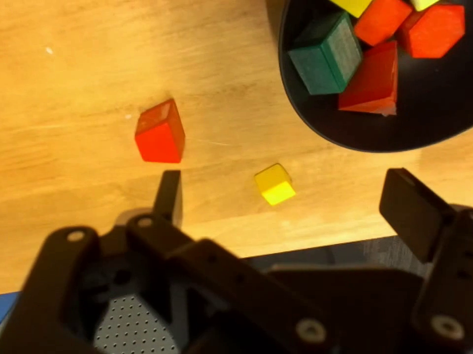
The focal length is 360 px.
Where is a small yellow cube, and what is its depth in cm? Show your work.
Pixel: (275, 184)
Edge pixels: (265, 168), (284, 201)
Apparent size = √((284 - 265)² + (201 - 168)²) = 38 px
Physical size ≈ 3.6 cm
Distance = focal length · physical size / apparent size = 360 · 3.6 / 38 = 34.1 cm
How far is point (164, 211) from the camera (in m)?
0.119
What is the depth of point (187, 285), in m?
0.087
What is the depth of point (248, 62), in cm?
27.6
